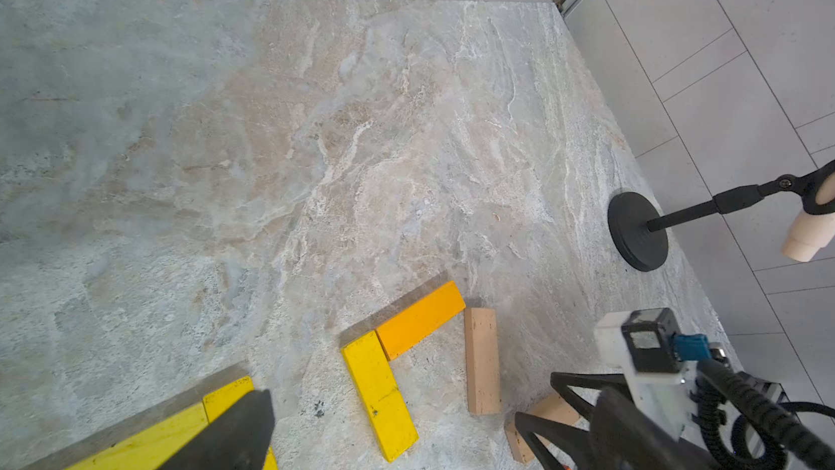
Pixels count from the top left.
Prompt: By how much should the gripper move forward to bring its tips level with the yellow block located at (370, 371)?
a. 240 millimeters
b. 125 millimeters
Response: b. 125 millimeters

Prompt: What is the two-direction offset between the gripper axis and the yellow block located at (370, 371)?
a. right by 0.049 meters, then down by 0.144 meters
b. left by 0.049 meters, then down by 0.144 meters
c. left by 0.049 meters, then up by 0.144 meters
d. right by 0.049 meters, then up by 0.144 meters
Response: b. left by 0.049 meters, then down by 0.144 meters

